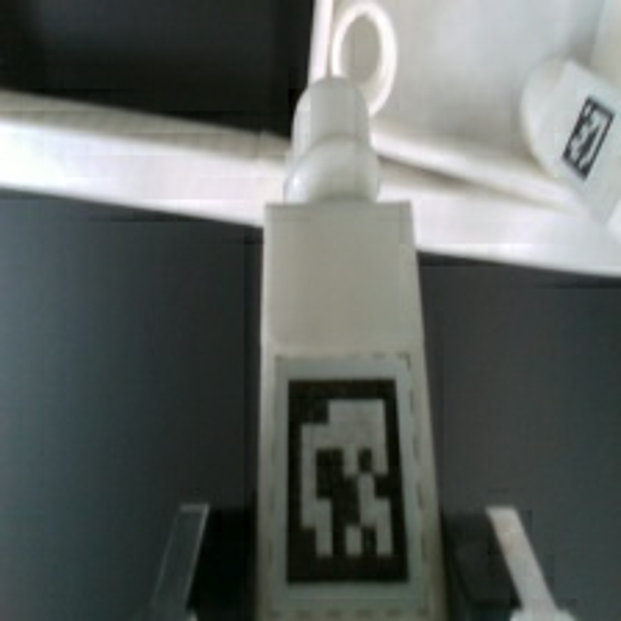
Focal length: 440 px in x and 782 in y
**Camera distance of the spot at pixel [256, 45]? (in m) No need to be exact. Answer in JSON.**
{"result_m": 0.24}

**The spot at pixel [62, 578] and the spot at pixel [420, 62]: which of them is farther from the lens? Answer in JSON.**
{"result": "spot at pixel [62, 578]"}

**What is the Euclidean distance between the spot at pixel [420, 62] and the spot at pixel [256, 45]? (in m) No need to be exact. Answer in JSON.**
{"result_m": 0.09}

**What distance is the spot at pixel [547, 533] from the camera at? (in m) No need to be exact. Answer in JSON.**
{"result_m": 0.36}

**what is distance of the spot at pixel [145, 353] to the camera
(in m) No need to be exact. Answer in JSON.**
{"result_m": 0.29}

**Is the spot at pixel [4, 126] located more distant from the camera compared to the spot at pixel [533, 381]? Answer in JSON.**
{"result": false}

